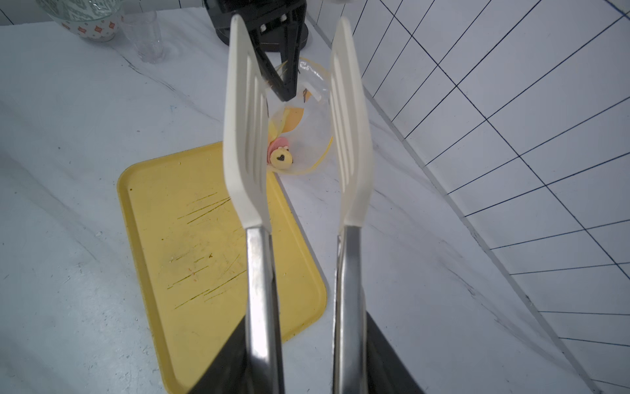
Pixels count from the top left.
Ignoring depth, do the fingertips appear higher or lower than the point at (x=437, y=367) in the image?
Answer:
higher
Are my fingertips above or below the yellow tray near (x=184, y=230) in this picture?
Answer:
below
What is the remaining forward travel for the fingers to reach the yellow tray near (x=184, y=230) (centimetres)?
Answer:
20.4
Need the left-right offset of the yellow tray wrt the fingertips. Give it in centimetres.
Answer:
left by 18.0
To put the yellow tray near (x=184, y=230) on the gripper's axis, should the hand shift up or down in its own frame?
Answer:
down
